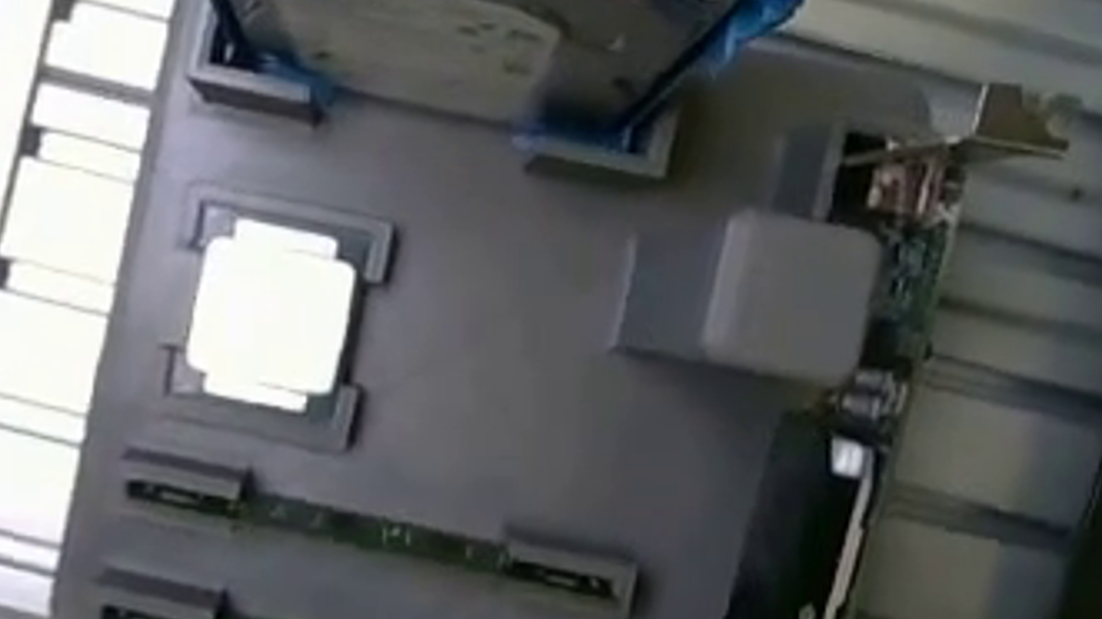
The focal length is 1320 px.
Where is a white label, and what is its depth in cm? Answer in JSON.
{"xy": [384, 34], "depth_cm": 29.3}
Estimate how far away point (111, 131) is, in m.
0.384
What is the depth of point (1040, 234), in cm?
37.9
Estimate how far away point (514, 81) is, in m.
0.312
